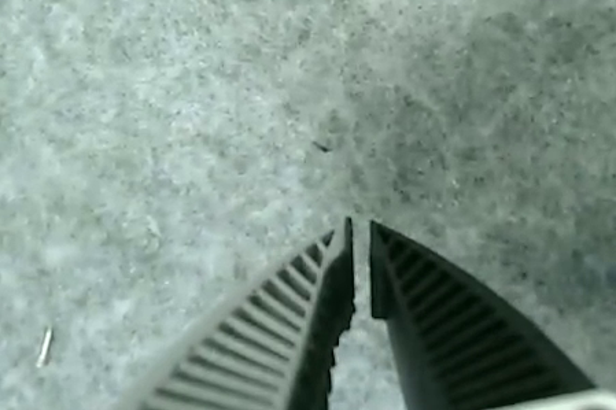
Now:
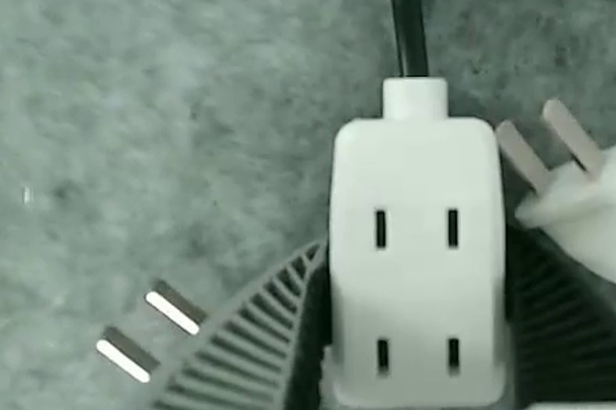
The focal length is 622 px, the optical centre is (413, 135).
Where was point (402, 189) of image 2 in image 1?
out of view
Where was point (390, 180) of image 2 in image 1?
out of view
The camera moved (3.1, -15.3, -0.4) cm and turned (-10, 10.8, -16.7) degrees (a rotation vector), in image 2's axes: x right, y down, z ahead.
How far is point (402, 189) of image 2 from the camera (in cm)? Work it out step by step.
Match in image 1: out of view, so can't triangulate
Depth ≈ 8.4 cm
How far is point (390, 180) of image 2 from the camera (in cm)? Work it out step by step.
Match in image 1: out of view, so can't triangulate
Depth ≈ 8.4 cm
